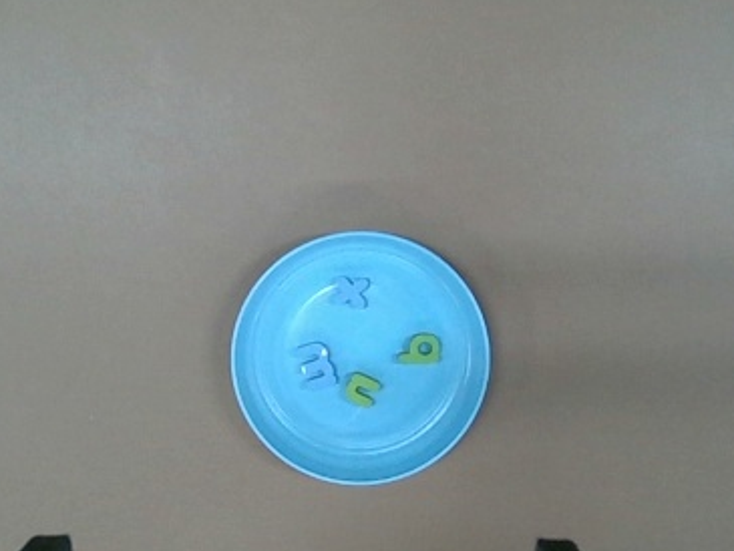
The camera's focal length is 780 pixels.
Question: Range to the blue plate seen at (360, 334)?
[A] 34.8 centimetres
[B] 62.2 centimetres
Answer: [B]

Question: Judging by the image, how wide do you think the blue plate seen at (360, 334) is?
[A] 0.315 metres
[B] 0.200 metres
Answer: [B]

